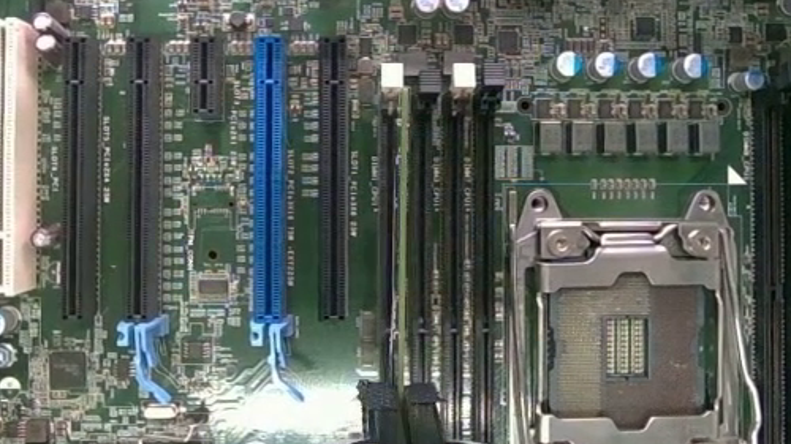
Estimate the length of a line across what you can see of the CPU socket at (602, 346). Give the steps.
Actual size ≈ 7.7 cm
Endpoints: (508, 346), (745, 346)
Size in pixels = 745 - 508 = 237 px
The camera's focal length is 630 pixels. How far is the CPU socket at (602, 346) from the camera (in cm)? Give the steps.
Distance from the camera = focal length × actual size / size in pixels = 630 × 7.7 / 237 = 20.5 cm
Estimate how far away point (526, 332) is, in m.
0.204
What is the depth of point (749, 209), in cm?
20.8
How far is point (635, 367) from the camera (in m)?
0.204
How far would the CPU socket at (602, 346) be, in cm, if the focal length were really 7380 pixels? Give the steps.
Distance from the camera = focal length × actual size / size in pixels = 7380 × 7.7 / 237 = 239.8 cm
